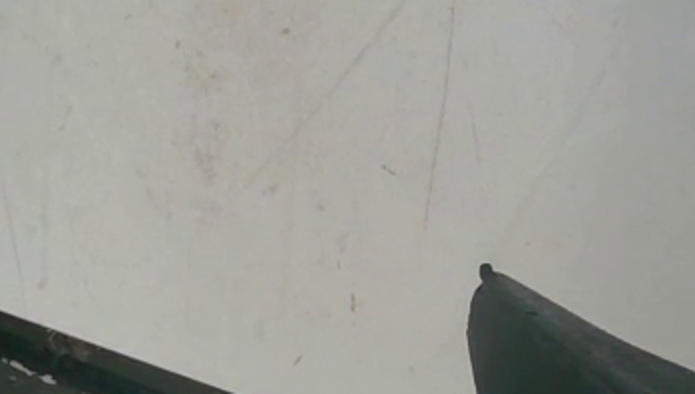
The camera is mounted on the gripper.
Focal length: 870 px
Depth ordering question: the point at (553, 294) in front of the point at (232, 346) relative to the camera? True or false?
True
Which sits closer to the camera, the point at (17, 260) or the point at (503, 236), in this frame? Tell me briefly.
The point at (503, 236) is nearer.
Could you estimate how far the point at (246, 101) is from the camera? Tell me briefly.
That's 15.2 inches.
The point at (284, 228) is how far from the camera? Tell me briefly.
The point at (284, 228) sits about 15.0 inches away.
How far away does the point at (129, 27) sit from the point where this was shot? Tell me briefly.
That's 16.4 inches.
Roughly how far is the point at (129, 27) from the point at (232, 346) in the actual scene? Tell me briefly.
My estimate is 6.4 inches.
